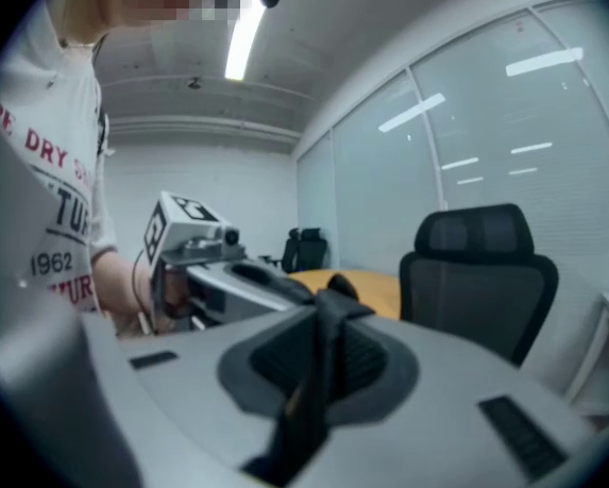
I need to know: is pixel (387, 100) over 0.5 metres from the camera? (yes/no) Yes
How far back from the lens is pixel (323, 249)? 1.833 metres
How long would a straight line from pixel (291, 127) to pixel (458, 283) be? 3.247 metres
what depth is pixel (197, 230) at 0.152 metres
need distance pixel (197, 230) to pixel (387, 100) 1.559 metres
